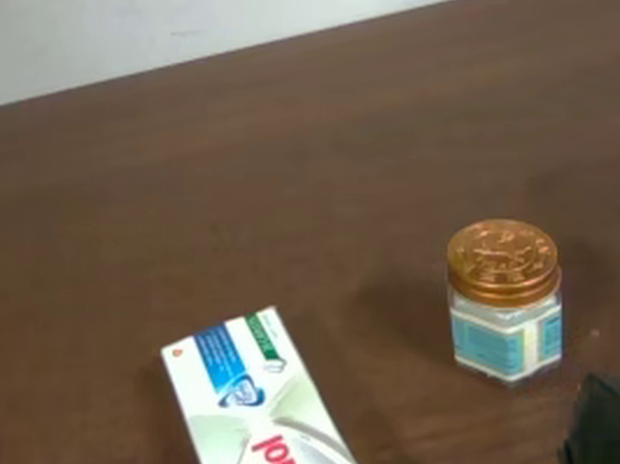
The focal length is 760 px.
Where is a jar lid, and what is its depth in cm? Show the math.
Pixel: (499, 252)
Edges: (448, 263), (555, 263)
Span in pixels = 555 - 448 = 107 px
Physical span ~ 3.7 cm
Depth = focal length * physical span / span in pixels = 760 * 3.7 / 107 = 26.3 cm
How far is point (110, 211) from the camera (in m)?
0.469
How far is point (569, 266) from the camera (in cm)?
33.6
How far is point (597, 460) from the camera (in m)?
0.089
